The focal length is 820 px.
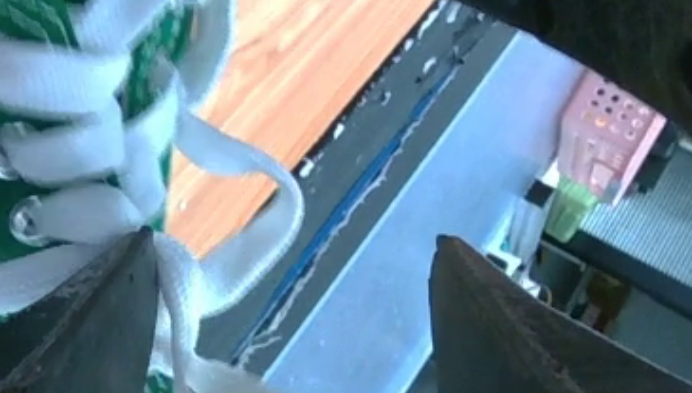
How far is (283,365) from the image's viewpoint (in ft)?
1.489

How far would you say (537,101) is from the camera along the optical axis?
72.2 cm

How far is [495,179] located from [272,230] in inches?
23.01

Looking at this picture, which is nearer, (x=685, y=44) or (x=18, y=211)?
(x=685, y=44)

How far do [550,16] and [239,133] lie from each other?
177mm

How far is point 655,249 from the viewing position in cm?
445.8

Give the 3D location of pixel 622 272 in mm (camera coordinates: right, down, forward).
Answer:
(1405, 382, 4304)

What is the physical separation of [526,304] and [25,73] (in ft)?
0.256

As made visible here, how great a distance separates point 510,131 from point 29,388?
2.073 ft

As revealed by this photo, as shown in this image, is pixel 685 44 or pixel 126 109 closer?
pixel 685 44

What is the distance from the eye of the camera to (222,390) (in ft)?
0.490

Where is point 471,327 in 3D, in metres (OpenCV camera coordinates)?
(0.016, 0.017, 0.112)

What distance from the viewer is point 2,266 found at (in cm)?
13.7

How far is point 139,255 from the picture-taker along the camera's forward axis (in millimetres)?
131

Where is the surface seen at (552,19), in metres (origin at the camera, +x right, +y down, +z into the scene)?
(0.031, -0.027, 0.124)

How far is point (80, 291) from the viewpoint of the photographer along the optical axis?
4.30 inches

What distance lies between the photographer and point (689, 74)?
0.101 meters

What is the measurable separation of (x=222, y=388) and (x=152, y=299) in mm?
22

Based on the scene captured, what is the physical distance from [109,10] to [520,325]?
0.076 m

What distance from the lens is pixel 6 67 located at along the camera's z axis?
11.5cm
